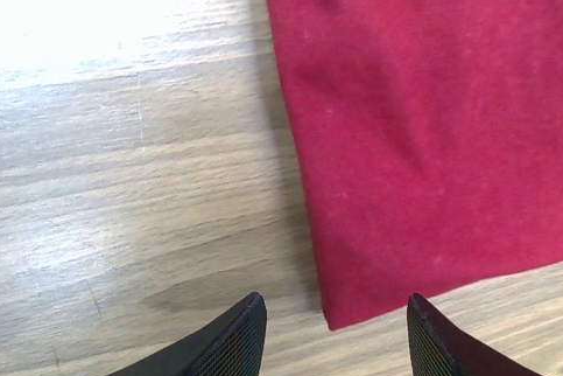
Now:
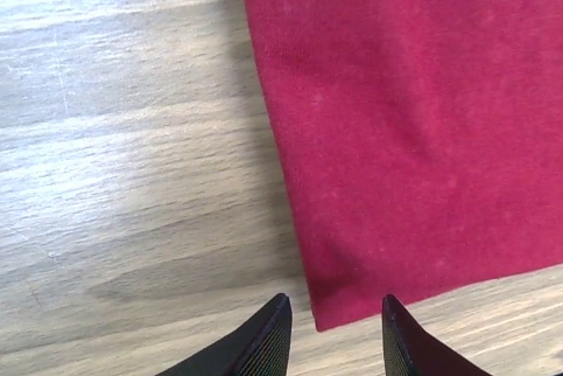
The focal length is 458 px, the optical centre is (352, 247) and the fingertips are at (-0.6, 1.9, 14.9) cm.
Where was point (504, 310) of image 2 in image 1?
[510, 322]
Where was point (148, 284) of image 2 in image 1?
[196, 294]
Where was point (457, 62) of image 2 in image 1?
[442, 87]
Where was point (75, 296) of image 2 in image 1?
[131, 305]
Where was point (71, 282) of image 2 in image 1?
[130, 291]
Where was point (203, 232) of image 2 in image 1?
[245, 246]
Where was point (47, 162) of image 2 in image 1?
[121, 183]
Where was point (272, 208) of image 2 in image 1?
[304, 224]
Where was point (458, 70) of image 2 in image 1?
[443, 94]
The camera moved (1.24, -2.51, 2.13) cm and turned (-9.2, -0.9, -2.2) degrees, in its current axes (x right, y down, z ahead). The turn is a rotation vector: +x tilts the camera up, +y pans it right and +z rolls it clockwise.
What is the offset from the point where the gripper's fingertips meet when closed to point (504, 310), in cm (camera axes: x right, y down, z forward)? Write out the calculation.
Match in image 1: (510, 322)
Lens distortion: small
Corrected for the turn = (510, 322) rotated by (9.2, 0.9, 2.2) degrees = (514, 254)
Shift in y = 254 − 310 = -56 px
Pixels from centre = 254 − 247 = 7 px
Depth = (focal length × move down − pixels from centre × move ahead) / shift = (458 × (-2.51) − 7 × 2.13) / (-56) = (-1149.58 − 14.91) / (-56) = -1164.49 / (-56) = 20.8 cm
Right of the camera = (x − centre x) × depth / focal length = (504 − 352) × 20.8 / 458 = 6.9 cm
Down from the camera = (y − centre y) × depth / focal length = (310 − 247) × 20.8 / 458 = 2.9 cm
Offset = (right, down, depth) − fingertips = (6.9, 2.9, 20.8) − (-0.6, 1.9, 14.9) = (7.5, 1.0, 5.9) cm
Between the fingers? no
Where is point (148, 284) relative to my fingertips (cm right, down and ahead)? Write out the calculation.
Match in image 1: (196, 294)
Lens distortion: small
Corrected for the turn = (196, 294) rotated by (9.2, 0.9, 2.2) degrees = (204, 214)
Shift in y = 214 − 284 = -70 px
Pixels from centre = 214 − 247 = -33 px
Depth = (focal length × move down − pixels from centre × move ahead) / shift = (458 × (-2.51) − (-33) × 2.13) / (-70) = (-1149.58 − (-70.29)) / (-70) = -1079.29 / (-70) = 15.4 cm
Right of the camera = (x − centre x) × depth / focal length = (148 − 352) × 15.4 / 458 = -6.9 cm
Down from the camera = (y − centre y) × depth / focal length = (284 − 247) × 15.4 / 458 = 1.2 cm
Offset = (right, down, depth) − fingertips = (-6.9, 1.2, 15.4) − (-0.6, 1.9, 14.9) = (-6.3, -0.7, 0.5) cm
Between the fingers? no
